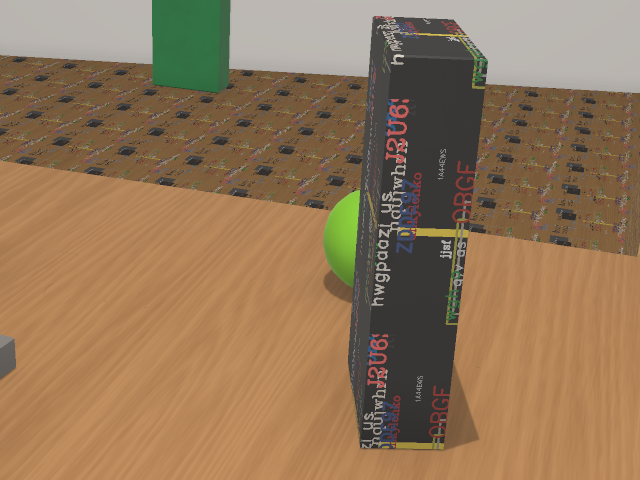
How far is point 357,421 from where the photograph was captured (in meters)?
0.49

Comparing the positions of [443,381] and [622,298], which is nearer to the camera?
[443,381]

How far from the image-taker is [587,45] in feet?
12.07

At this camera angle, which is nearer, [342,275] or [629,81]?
[342,275]

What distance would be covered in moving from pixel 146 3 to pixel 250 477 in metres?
3.38

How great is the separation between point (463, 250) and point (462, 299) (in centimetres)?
19.1

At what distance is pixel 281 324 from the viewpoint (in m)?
0.59

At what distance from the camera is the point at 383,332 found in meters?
0.46

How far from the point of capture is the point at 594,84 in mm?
3729

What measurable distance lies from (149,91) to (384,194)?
3.06m

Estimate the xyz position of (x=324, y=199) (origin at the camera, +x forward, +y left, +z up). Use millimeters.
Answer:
(2573, -11, 98)

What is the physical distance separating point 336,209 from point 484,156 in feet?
7.86

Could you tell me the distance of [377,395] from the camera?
468 millimetres

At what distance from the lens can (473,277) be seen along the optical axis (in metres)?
0.66

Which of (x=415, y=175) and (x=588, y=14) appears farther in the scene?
(x=588, y=14)

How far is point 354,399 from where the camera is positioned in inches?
20.10

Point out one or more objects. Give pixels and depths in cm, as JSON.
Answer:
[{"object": "box", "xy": [413, 227], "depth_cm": 43.9}]

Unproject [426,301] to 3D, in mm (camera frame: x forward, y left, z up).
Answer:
(452, -45, -26)
